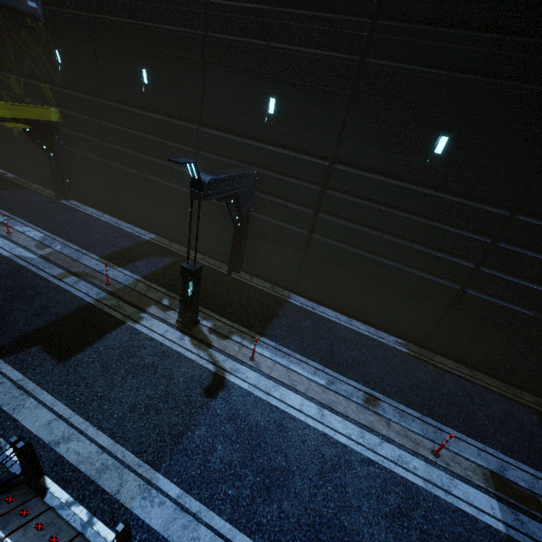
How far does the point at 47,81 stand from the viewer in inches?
572

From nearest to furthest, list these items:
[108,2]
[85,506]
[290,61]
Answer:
[85,506]
[290,61]
[108,2]

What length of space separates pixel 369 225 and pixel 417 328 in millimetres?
4806

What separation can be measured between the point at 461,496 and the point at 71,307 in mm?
12534

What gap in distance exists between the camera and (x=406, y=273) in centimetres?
1041

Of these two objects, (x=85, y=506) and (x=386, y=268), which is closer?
(x=85, y=506)

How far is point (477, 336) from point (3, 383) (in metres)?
15.0

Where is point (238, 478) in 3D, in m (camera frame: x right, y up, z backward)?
(-0.72, -4.59, -6.01)

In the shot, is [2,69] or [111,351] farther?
[2,69]

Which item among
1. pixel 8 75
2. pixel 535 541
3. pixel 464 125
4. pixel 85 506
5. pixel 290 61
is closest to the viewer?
pixel 85 506

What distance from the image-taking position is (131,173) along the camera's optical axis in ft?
46.1

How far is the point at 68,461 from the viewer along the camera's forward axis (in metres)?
5.64

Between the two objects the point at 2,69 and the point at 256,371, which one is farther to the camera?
the point at 2,69

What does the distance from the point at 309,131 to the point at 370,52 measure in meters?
2.84

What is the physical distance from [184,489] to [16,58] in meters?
21.8

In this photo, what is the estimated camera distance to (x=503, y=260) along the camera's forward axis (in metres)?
8.98

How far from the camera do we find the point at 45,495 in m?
4.99

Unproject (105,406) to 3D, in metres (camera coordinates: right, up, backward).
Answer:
(-4.11, -3.35, -6.73)

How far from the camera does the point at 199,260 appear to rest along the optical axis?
1373 cm

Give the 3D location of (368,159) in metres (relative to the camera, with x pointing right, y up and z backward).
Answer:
(3.48, 3.96, -9.64)

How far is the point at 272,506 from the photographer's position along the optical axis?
225 inches

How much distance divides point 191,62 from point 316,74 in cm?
530

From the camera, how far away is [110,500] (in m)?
5.25
